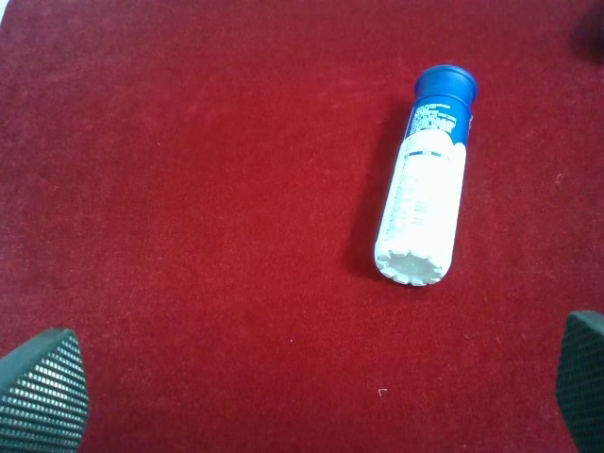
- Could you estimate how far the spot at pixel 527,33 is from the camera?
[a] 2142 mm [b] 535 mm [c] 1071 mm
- [b]
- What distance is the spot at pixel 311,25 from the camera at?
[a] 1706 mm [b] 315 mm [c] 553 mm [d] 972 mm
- [c]
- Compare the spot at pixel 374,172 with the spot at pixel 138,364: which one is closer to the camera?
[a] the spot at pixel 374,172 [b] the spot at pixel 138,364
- [b]
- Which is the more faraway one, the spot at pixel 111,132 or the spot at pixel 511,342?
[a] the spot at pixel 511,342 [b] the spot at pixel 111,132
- [b]
